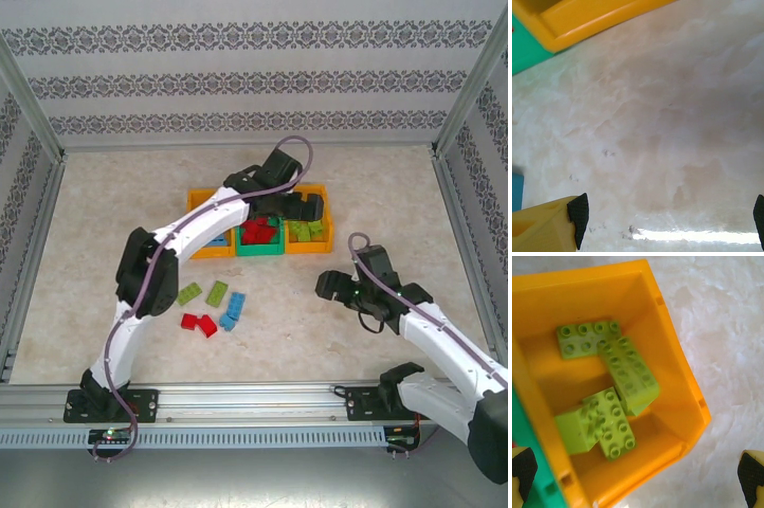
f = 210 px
How far forward must the end effector still travel before its fingertips come level with the orange container at pixel (x=580, y=21)? I need it in mm. Leave out the unit. Answer: 110
Up or down from the gripper's aim in the wrist cam: how far to the orange container at pixel (x=580, y=21)? I need it in mm. Leave out the unit. Use signs: + is down. Answer: -78
Measure the sideways offset of the orange container at pixel (x=580, y=21) from the jaws. I need it in mm. Leave out the unit. Use signs: + is right. Answer: -69
